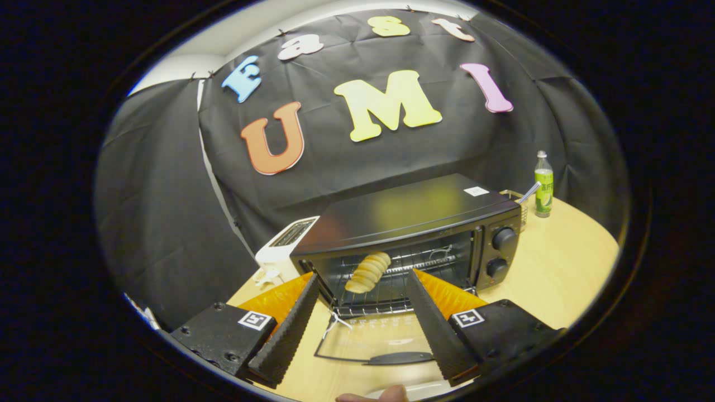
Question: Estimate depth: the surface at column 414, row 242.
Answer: 19.8 cm

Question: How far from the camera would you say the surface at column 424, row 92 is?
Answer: 52.4 cm

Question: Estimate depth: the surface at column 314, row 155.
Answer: 62.9 cm

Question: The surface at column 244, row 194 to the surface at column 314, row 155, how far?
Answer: 39.4 cm

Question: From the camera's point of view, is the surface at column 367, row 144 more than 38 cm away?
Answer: Yes

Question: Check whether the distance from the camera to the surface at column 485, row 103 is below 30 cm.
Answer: No

